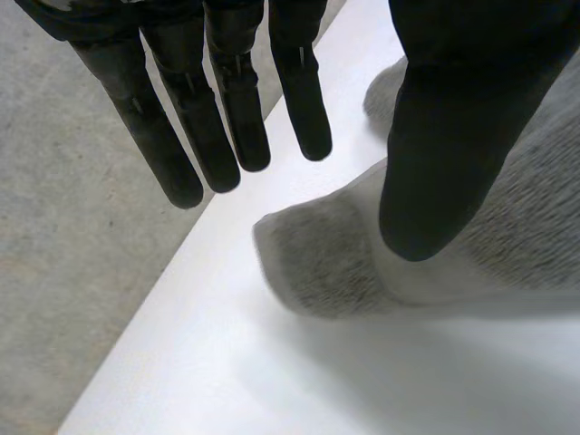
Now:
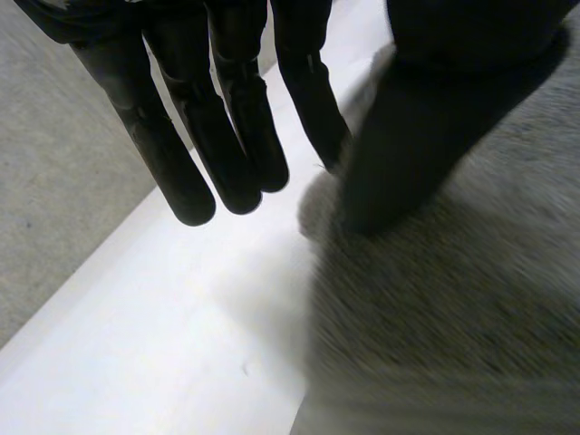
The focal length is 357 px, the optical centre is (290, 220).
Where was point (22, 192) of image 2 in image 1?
[99, 187]
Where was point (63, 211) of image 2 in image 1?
[144, 204]
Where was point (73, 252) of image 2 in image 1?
[159, 249]
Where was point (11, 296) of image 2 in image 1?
[104, 305]
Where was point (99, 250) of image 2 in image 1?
[186, 243]
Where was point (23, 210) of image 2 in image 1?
[103, 207]
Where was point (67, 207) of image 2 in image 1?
[147, 199]
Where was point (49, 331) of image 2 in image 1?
[163, 335]
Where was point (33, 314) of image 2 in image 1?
[129, 322]
